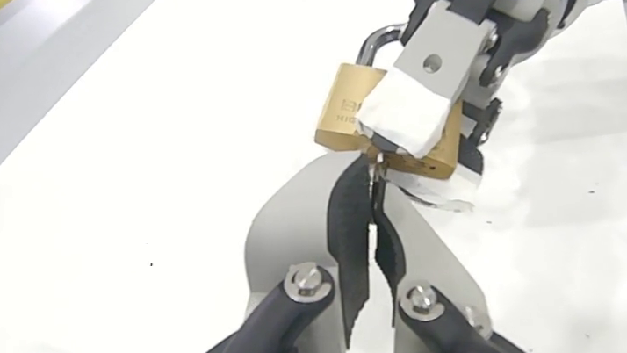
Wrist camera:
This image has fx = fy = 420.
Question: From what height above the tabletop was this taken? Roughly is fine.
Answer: 29cm.

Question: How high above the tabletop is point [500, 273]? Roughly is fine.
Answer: 0cm.

